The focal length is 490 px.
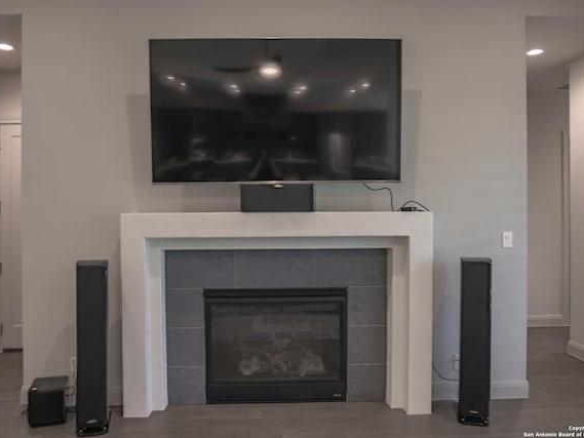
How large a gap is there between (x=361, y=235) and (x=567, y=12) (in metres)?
2.02

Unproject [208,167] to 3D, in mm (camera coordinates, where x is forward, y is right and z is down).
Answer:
(2896, -498, -307)

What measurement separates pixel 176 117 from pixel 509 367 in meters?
2.68

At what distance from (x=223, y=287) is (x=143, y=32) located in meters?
1.70

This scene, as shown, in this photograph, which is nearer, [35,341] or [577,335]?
[35,341]

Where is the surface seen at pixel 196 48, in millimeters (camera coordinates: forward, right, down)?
(2844, -561, -1001)

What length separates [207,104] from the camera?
287 cm

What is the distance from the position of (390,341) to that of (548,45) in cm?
254

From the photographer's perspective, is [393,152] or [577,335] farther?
[577,335]

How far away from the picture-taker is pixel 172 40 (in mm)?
2832

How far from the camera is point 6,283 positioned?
14.2ft

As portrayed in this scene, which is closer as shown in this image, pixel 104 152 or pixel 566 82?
pixel 104 152

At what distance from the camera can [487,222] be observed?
10.5 ft

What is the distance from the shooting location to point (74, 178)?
3.06m

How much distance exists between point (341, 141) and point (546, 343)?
3.06 meters

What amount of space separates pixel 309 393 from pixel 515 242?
1.68 m

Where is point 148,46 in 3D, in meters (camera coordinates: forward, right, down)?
(3.04, -0.91, -1.09)

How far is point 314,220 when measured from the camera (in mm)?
2931

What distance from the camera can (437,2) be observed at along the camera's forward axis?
3.15 metres

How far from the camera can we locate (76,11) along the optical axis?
3046 mm

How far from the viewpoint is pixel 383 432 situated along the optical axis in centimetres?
273
